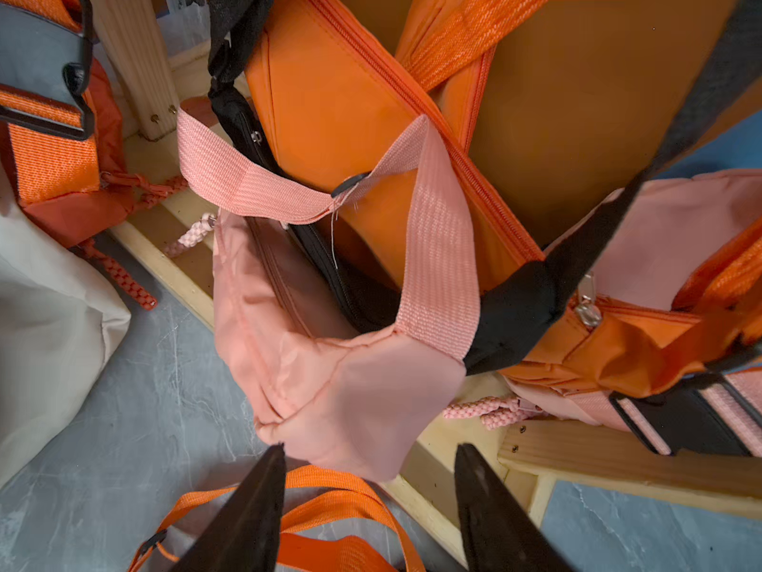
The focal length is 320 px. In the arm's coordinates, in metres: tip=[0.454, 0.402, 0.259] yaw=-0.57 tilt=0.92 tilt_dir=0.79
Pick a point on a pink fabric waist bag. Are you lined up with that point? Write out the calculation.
Pink fabric waist bag: at (344, 386)
Spot straight below the gripper: (344, 454)
Gap right in the image ~ -0.004 m
Gap up in the image ~ 0.023 m
Image right, in the arm's axes = (cos(yaw), sin(yaw)) = (cos(-0.57), sin(-0.57)) = (0.842, -0.540)
Image up, in the arm's axes = (-sin(yaw), cos(yaw)) = (0.540, 0.842)
Move = gap right * image right + gap up * image up = -0.004 * (0.842, -0.540) + 0.023 * (0.540, 0.842) = (0.009, 0.022) m
New position = tip + move = (0.454, 0.402) + (0.009, 0.022) = (0.463, 0.424) m
Distance to move = sqrt(0.009**2 + 0.022**2) = 0.024 m
Lined up (within 0.02 m)? 0.024 >= 0.02, so no
